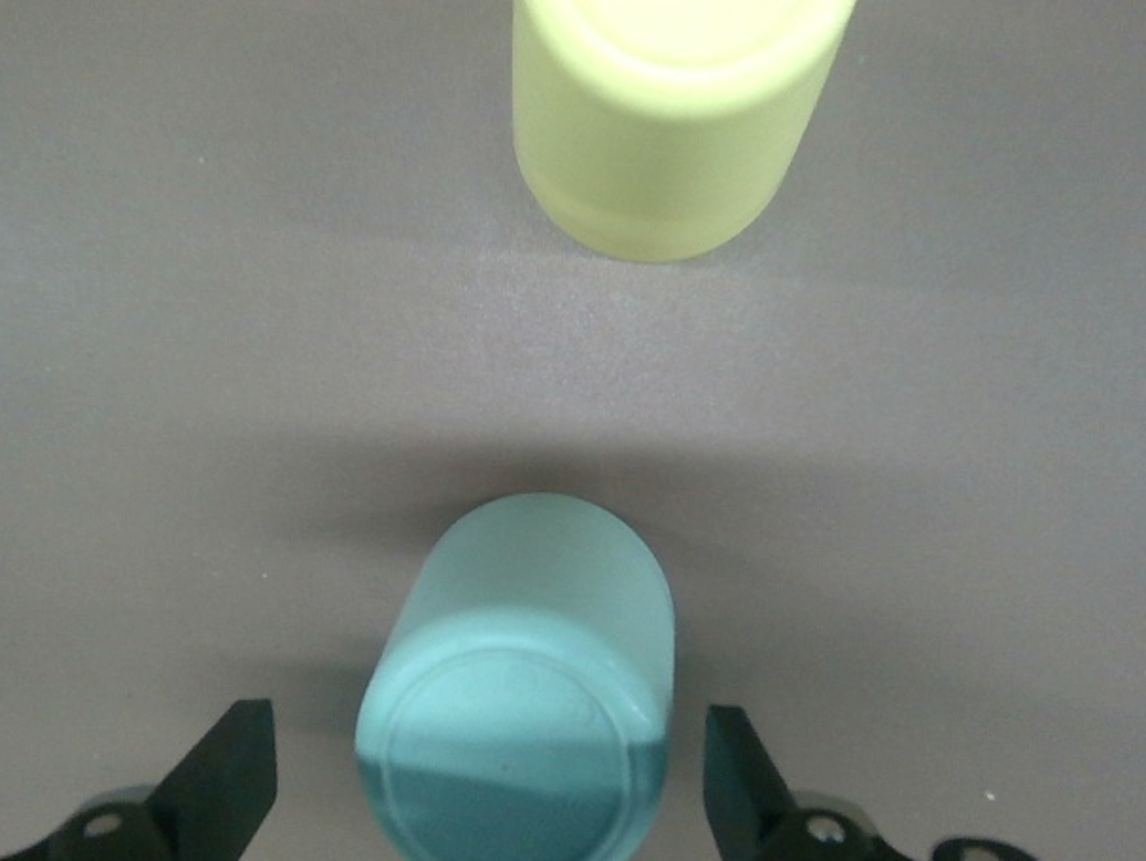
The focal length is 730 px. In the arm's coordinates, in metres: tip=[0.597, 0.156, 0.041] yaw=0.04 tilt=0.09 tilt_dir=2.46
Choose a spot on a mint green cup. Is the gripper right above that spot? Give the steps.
Mint green cup: at (517, 704)
Spot straight below the gripper: (497, 723)
Error right in the image ≈ 0.009 m
Error up in the image ≈ 0.020 m
Image right, in the arm's axes = (cos(yaw), sin(yaw)) = (cos(0.04), sin(0.04)) = (0.999, 0.040)
Image up, in the arm's axes = (-sin(yaw), cos(yaw)) = (-0.040, 0.999)
Move = error right * image right + error up * image up = 0.009 * (0.999, 0.040) + 0.020 * (-0.040, 0.999) = (0.008, 0.020) m
Goal = tip + move = (0.597, 0.156) + (0.008, 0.020) = (0.605, 0.176) m
Distance to move = sqrt(0.008^2 + 0.020^2) = 0.022 m
Lined up (within 0.02 m)? 0.022 >= 0.02, so no
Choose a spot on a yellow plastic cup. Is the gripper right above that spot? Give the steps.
Yellow plastic cup: at (660, 112)
Spot straight below the gripper: (497, 723)
Error right in the image ≈ 0.034 m
Error up in the image ≈ 0.119 m
Image right, in the arm's axes = (cos(yaw), sin(yaw)) = (cos(0.04), sin(0.04)) = (0.999, 0.040)
Image up, in the arm's axes = (-sin(yaw), cos(yaw)) = (-0.040, 0.999)
Move = error right * image right + error up * image up = 0.034 * (0.999, 0.040) + 0.119 * (-0.040, 0.999) = (0.029, 0.120) m
Goal = tip + move = (0.597, 0.156) + (0.029, 0.120) = (0.626, 0.276) m
Distance to move = sqrt(0.029^2 + 0.120^2) = 0.123 m
Lined up (within 0.02 m)? 0.123 >= 0.02, so no
